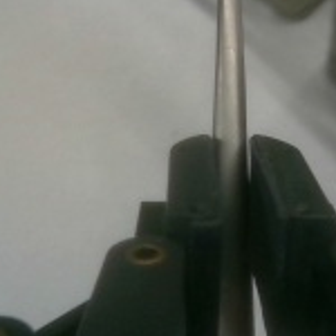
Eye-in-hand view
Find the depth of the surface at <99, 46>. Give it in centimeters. Approximately 25.6 centimeters.
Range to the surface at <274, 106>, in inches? Approximately 8.8 inches.
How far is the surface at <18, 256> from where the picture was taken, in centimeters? Approximately 22.6 centimeters.
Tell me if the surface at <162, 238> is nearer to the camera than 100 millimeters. Yep.
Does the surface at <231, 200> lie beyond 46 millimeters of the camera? Yep.
